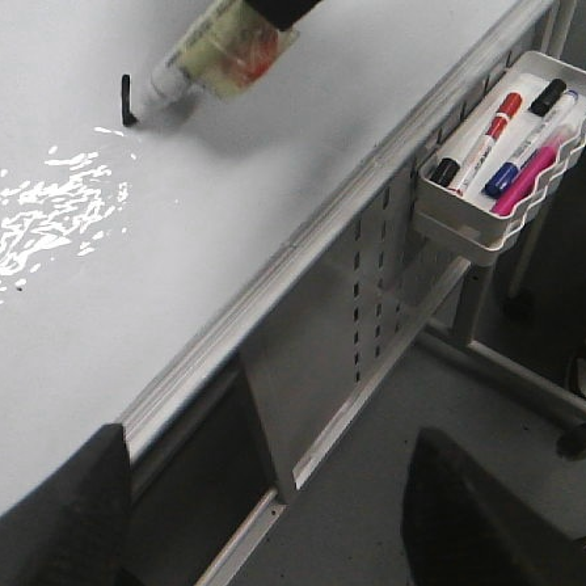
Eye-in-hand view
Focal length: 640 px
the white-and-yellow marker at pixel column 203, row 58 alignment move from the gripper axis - Left by 2.4 centimetres, up by 6.7 centimetres.
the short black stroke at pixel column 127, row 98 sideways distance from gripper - Left by 5.9 centimetres.
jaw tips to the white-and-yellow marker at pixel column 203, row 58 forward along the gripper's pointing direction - 18.3 centimetres.
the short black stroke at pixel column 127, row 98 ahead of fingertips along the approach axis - 19.9 centimetres.
